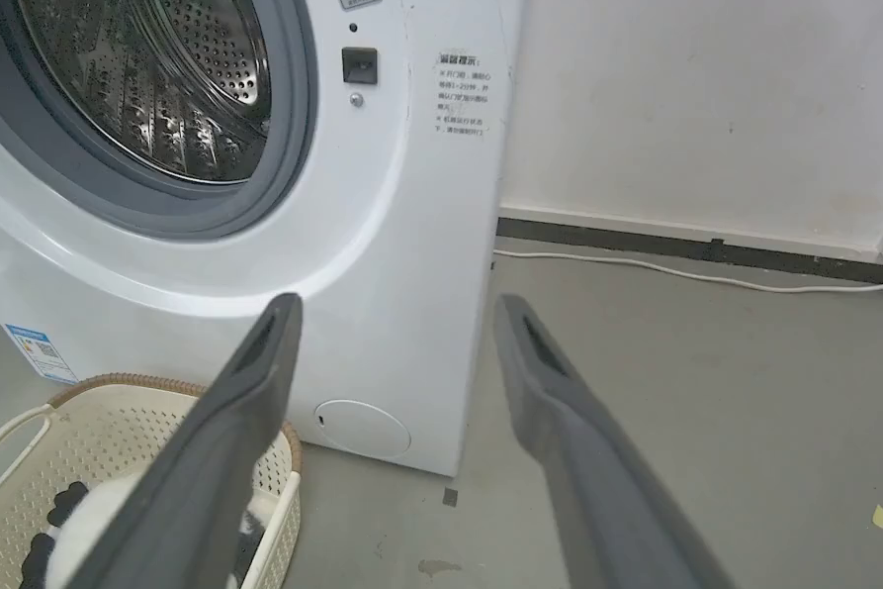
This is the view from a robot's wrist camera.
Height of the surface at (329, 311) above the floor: 27.8 cm
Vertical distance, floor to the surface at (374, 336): 25.5 cm
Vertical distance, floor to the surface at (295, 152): 41.7 cm
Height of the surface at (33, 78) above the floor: 43.9 cm
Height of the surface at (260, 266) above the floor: 29.9 cm
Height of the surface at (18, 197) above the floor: 34.1 cm
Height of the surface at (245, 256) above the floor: 30.7 cm
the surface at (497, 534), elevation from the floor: 0.0 cm
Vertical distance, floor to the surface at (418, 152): 43.6 cm
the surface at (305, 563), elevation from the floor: 0.0 cm
